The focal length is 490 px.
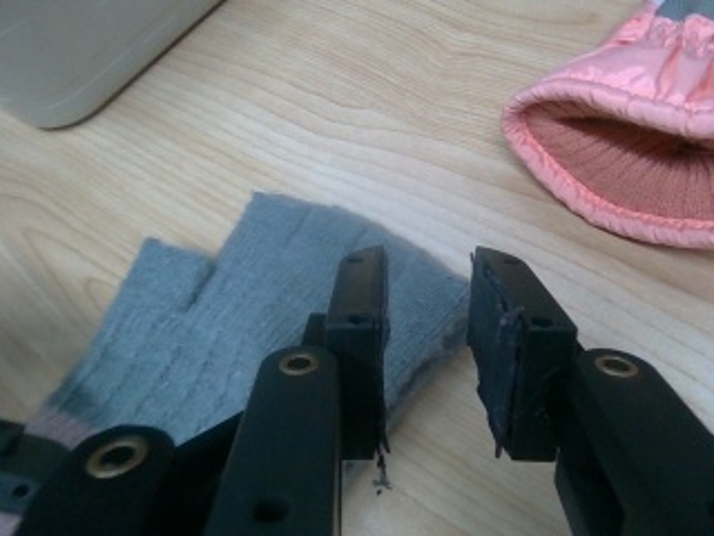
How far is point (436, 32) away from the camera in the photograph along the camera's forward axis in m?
0.23

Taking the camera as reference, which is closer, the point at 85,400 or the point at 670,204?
the point at 670,204

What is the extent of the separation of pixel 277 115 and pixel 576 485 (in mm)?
205

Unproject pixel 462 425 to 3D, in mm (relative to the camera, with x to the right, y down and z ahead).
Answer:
(33, 49, 148)

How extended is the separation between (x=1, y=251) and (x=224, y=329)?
130mm

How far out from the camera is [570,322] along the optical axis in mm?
74

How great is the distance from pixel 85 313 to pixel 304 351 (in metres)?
0.16

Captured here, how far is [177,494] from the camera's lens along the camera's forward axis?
0.06 m

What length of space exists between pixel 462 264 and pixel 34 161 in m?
0.22

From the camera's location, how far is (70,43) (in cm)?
22.7

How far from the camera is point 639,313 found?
152 millimetres

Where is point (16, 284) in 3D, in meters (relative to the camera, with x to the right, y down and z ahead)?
(-0.145, 0.007, 0.214)

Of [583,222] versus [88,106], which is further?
[88,106]

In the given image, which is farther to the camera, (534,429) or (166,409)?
(166,409)

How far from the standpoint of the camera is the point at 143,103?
0.25 m

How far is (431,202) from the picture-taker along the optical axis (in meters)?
0.19

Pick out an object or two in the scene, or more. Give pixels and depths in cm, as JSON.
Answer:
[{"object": "pink padded glove", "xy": [690, 157], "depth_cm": 14.3}]

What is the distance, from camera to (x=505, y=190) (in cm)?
18.4
